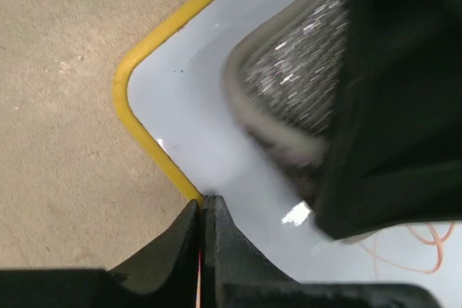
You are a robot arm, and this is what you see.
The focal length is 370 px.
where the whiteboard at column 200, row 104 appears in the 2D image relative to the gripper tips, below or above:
above
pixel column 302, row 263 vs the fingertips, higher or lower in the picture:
lower
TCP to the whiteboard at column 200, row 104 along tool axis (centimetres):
2.6
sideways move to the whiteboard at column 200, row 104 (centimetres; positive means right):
-0.2
